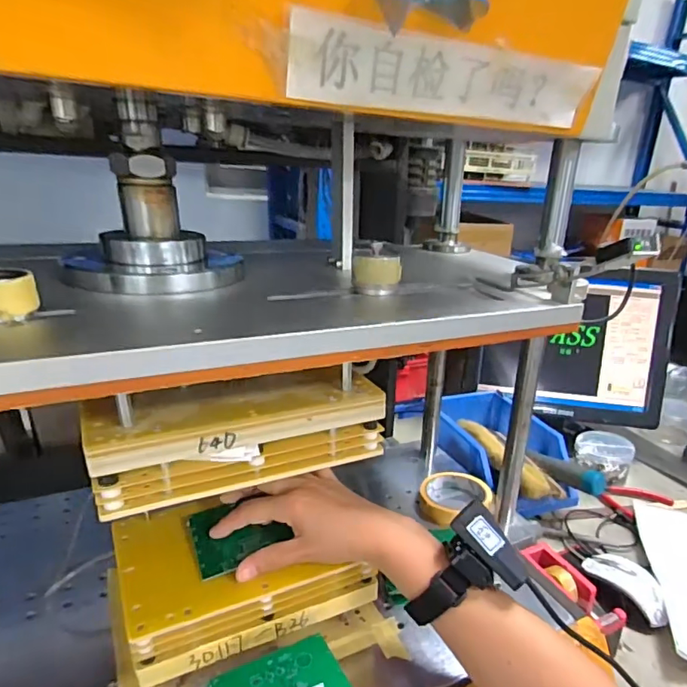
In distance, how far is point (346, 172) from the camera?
493 mm

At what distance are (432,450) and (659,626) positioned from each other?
1.172 feet

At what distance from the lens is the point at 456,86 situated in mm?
334

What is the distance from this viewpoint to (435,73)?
12.80 inches

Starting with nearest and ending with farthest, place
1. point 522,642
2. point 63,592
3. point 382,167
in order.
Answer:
1. point 522,642
2. point 63,592
3. point 382,167

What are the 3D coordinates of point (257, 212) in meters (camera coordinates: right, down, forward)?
(-0.284, -0.439, 1.961)

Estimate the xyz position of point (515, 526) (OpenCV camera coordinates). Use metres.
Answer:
(0.210, 0.224, 0.598)

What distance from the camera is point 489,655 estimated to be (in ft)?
1.125

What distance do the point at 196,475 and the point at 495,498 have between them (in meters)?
0.397

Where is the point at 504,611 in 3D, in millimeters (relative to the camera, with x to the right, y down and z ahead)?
(118, 197, 353)

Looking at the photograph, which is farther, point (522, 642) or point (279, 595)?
point (279, 595)

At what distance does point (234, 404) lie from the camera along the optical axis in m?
0.369

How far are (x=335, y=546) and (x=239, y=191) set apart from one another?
5.553 ft

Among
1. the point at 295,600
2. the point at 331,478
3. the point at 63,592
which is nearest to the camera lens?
the point at 295,600

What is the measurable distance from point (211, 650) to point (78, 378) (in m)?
0.231

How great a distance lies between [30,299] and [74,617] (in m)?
0.331

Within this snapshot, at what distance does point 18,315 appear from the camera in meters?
0.337

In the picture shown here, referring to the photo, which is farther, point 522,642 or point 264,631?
point 264,631

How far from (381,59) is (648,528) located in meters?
0.715

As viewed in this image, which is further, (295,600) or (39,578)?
(39,578)

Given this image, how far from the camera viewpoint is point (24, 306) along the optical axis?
1.115 feet

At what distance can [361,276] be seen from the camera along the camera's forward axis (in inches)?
16.68

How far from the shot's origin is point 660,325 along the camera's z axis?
33.44 inches
